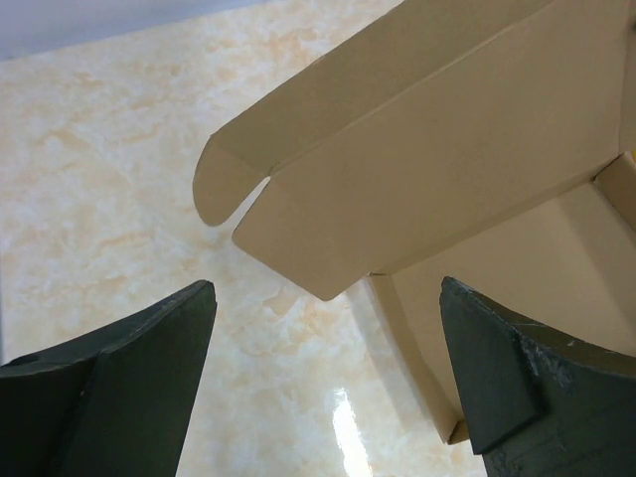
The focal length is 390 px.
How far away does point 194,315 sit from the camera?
0.13 m

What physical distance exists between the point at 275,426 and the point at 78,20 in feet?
2.04

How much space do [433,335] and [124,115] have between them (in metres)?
0.51

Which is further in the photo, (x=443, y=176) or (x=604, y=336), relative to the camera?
(x=604, y=336)

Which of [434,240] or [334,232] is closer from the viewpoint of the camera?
[334,232]

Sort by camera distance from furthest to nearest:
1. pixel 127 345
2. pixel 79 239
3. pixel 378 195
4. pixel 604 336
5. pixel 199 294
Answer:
pixel 79 239 > pixel 604 336 > pixel 378 195 > pixel 199 294 > pixel 127 345

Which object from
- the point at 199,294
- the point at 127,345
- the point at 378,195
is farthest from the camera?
the point at 378,195

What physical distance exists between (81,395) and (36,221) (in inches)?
21.17

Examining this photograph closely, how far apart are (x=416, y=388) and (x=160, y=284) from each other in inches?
12.67

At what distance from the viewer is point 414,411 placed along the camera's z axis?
1.410 feet

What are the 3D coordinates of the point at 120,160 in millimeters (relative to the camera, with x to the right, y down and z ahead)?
(-273, -106, 520)

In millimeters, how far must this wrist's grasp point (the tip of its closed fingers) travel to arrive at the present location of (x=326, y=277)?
255

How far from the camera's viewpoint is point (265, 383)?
1.439 ft

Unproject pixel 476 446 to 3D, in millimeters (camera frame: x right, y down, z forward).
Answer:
(45, 61, 112)

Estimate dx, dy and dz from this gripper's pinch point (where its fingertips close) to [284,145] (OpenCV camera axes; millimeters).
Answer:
(-26, -81, 108)

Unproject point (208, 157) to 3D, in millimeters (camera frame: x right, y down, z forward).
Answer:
(-72, -51, 241)

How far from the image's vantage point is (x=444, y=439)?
39.5 centimetres

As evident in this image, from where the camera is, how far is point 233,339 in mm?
452

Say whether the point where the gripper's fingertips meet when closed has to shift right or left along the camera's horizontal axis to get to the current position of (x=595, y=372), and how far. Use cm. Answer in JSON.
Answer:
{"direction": "right", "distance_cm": 4.3}

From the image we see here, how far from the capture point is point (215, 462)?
16.32 inches

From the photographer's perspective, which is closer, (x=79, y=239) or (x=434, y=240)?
(x=434, y=240)

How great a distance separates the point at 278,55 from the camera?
0.57 metres

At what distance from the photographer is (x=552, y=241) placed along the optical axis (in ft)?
1.47

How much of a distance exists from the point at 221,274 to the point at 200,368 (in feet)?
1.15

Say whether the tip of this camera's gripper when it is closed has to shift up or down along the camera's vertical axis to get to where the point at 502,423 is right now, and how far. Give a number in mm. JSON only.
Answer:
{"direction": "down", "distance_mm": 26}

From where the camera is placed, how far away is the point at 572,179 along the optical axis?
420mm

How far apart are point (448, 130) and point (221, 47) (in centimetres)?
42.2
